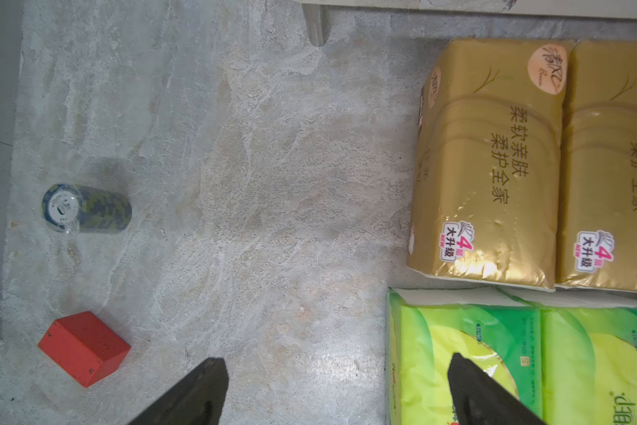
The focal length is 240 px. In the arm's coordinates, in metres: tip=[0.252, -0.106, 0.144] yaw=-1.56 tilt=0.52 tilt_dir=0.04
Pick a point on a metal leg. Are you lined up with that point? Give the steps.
Metal leg: at (313, 21)
Spot straight below the gripper: (343, 291)
Gap right in the image ≈ -0.026 m
Gap up in the image ≈ 0.223 m
Image right, in the arm's axes = (cos(yaw), sin(yaw)) = (cos(-1.56), sin(-1.56)) = (0.011, -1.000)
Image up, in the arm's axes = (-sin(yaw), cos(yaw)) = (1.000, 0.011)
Move = gap right · image right + gap up · image up = -0.026 · (0.011, -1.000) + 0.223 · (1.000, 0.011) = (0.223, 0.028) m
New position = tip + move = (0.252, -0.106) + (0.223, 0.028) = (0.475, -0.078) m
Length of the move = √(0.223² + 0.028²) = 0.225 m
Lined up (within 0.02 m)? 0.225 ≥ 0.02, so no
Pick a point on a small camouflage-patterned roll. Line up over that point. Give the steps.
Small camouflage-patterned roll: at (78, 207)
Spot straight below the gripper: (343, 291)
Gap right in the image ≈ -0.214 m
Gap up in the image ≈ 0.070 m
Image right, in the arm's axes = (cos(yaw), sin(yaw)) = (cos(-1.56), sin(-1.56)) = (0.011, -1.000)
Image up, in the arm's axes = (-sin(yaw), cos(yaw)) = (1.000, 0.011)
Move = gap right · image right + gap up · image up = -0.214 · (0.011, -1.000) + 0.070 · (1.000, 0.011) = (0.068, 0.215) m
New position = tip + move = (0.252, -0.106) + (0.068, 0.215) = (0.320, 0.109) m
Length of the move = √(0.068² + 0.215²) = 0.225 m
Already lined up (within 0.02 m)? 0.225 ≥ 0.02, so no
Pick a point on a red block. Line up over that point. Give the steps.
Red block: at (88, 350)
Spot straight below the gripper: (343, 291)
Gap right in the image ≈ -0.220 m
Gap up in the image ≈ -0.044 m
Image right, in the arm's axes = (cos(yaw), sin(yaw)) = (cos(-1.56), sin(-1.56)) = (0.011, -1.000)
Image up, in the arm's axes = (-sin(yaw), cos(yaw)) = (1.000, 0.011)
Move = gap right · image right + gap up · image up = -0.220 · (0.011, -1.000) + (-0.044) · (1.000, 0.011) = (-0.046, 0.220) m
New position = tip + move = (0.252, -0.106) + (-0.046, 0.220) = (0.206, 0.114) m
Length of the move = √((-0.046)² + 0.220²) = 0.225 m
Already lined up (within 0.02 m)? 0.225 ≥ 0.02, so no
